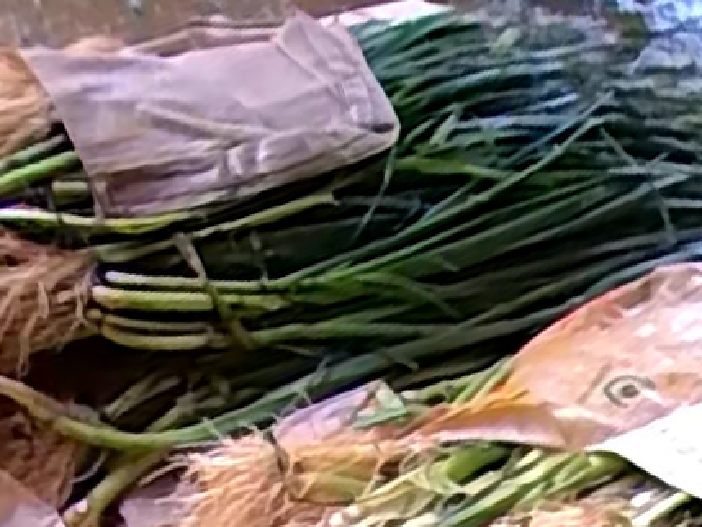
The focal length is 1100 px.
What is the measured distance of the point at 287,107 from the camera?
932 millimetres

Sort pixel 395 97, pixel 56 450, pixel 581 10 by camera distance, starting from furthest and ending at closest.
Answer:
pixel 581 10 → pixel 395 97 → pixel 56 450

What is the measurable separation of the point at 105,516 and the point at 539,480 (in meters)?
0.343

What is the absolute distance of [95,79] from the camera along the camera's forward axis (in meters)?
0.874

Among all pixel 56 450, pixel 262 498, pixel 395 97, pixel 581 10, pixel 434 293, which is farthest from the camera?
pixel 581 10

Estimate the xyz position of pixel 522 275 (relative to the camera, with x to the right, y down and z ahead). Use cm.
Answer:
(14.9, 1.1, 95.2)

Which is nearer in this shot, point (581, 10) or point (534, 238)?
point (534, 238)

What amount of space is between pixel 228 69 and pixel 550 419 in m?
0.411

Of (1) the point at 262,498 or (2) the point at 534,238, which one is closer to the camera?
(1) the point at 262,498

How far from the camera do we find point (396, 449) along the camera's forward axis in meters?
0.757

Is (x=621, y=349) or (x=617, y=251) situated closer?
(x=621, y=349)

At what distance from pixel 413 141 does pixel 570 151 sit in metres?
0.160

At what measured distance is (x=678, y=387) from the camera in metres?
0.774

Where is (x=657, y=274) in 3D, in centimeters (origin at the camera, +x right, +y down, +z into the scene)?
(27.7, 1.0, 99.1)

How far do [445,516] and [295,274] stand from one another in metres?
0.271

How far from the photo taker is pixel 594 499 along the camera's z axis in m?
0.648

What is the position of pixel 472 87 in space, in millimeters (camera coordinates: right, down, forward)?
(118, -171, 1066)

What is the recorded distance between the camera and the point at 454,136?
1.008 m

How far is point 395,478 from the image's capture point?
2.379 ft

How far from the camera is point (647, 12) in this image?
171.3 cm

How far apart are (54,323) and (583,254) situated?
46.2 cm

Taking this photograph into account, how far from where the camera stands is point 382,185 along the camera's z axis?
0.932m

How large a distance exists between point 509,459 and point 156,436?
0.274 meters
